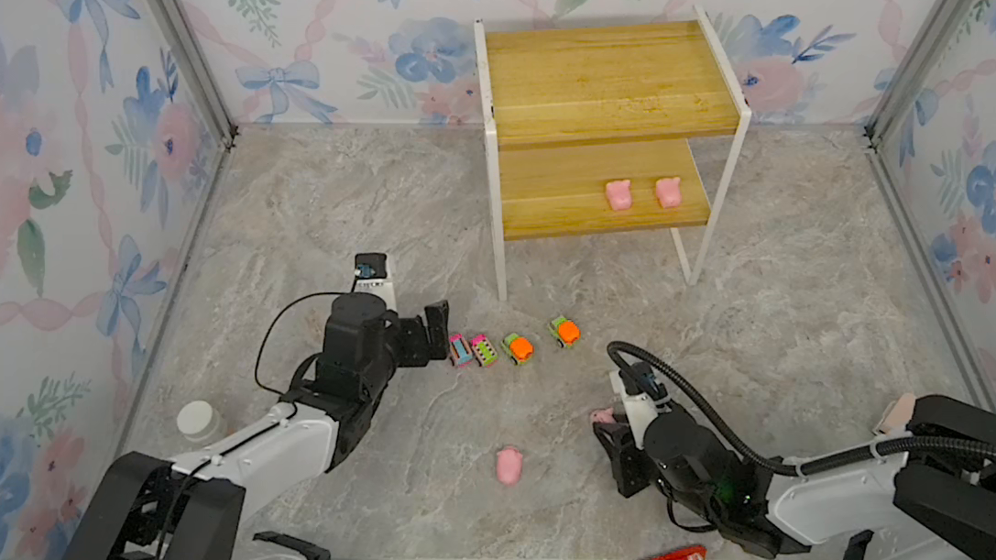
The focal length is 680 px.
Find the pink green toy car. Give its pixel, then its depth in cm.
(486, 354), 92.4 cm
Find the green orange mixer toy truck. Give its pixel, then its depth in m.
(517, 346), 0.931 m
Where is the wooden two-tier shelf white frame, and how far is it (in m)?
(590, 125), 0.773 m
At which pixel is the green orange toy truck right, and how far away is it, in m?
(566, 332), 0.946 m
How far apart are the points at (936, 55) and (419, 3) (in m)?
0.825
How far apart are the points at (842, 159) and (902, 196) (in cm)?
12.6
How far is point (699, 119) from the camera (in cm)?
77.2
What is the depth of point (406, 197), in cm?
113.2
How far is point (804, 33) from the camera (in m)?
1.106
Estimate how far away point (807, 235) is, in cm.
108.1
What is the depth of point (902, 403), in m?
0.870
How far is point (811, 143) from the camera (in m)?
1.203
